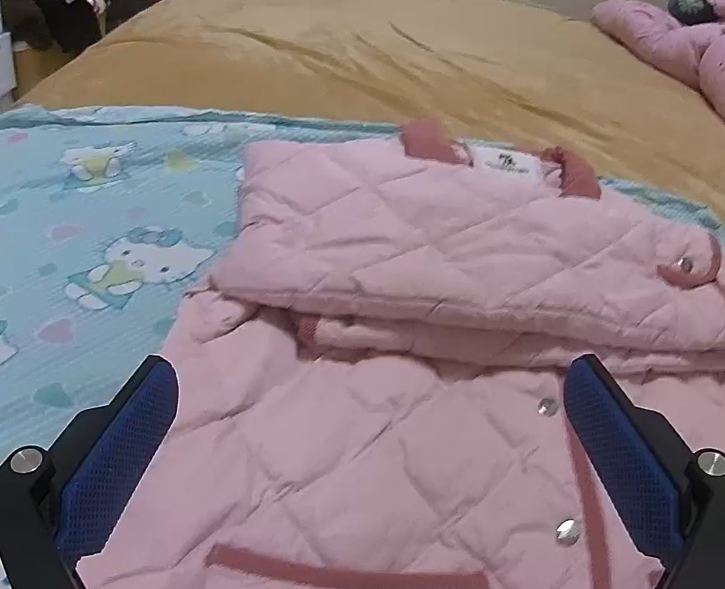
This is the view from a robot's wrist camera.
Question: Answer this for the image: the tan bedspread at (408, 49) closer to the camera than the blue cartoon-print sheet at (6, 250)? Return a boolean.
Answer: false

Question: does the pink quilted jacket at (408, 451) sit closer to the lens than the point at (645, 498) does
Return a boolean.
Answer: false

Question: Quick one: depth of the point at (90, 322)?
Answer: around 0.323 metres

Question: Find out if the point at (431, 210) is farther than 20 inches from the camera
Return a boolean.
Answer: false

